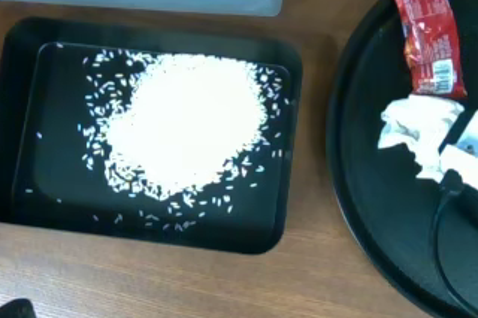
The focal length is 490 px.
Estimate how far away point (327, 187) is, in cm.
44.7
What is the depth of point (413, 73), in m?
0.44
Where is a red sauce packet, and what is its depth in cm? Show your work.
Pixel: (432, 48)
Endpoints: (406, 41), (456, 31)
Apparent size = sqrt((456 - 406)^2 + (41 - 31)^2) = 51 px
Physical size: about 4.6 cm
Distance from the camera = focal length * physical size / apparent size = 490 * 4.6 / 51 = 44.2 cm
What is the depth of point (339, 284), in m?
0.43
